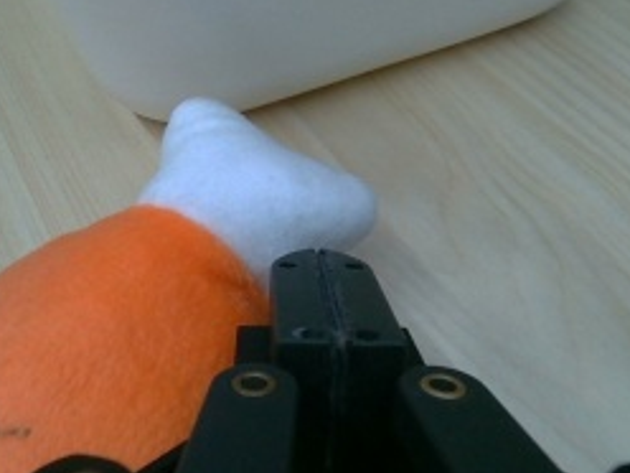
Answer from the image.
Point (62, 67) vs point (285, 19): is the first one farther from the camera?

yes

What depth would a depth sensor at the camera report for point (461, 151) (mm)?

around 169 millimeters

How far into the scene is point (496, 95), counting from the camera (mm)?

around 181 millimeters

